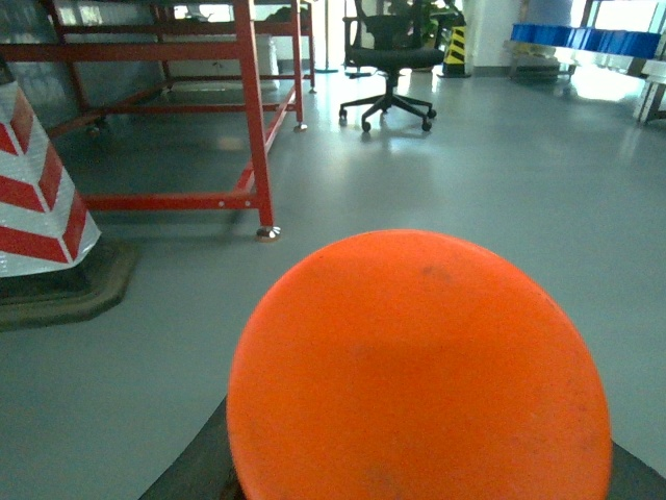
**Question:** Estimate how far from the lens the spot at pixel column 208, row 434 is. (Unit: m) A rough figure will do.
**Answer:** approx. 0.07 m

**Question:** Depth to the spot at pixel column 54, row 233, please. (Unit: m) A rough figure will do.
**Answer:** approx. 0.98 m

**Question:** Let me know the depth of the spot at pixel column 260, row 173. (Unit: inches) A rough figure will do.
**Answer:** approx. 49 in

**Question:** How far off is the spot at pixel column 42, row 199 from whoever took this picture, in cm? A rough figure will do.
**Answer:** approx. 95 cm

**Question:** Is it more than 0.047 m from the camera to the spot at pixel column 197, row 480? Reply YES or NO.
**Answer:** YES

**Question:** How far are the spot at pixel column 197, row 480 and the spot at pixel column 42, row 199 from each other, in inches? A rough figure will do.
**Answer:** approx. 44 in

